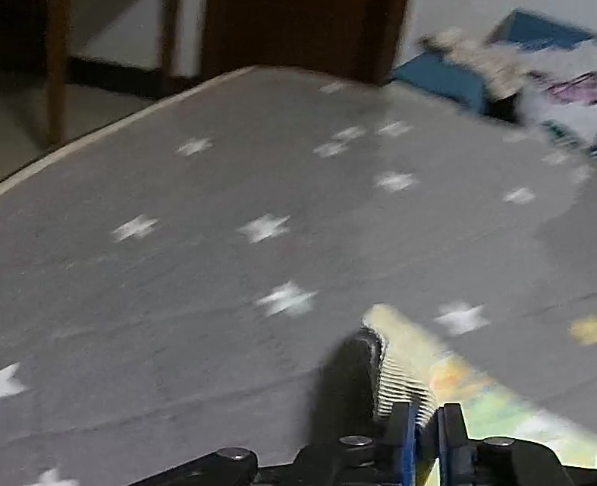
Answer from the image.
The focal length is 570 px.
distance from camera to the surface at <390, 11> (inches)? Around 76.1 inches.
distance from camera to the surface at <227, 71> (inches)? Around 94.1 inches.
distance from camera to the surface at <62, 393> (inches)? Around 8.2 inches.
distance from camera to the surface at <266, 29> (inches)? Around 91.5 inches.
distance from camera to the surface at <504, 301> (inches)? Around 11.4 inches.
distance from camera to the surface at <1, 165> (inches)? Around 73.8 inches.
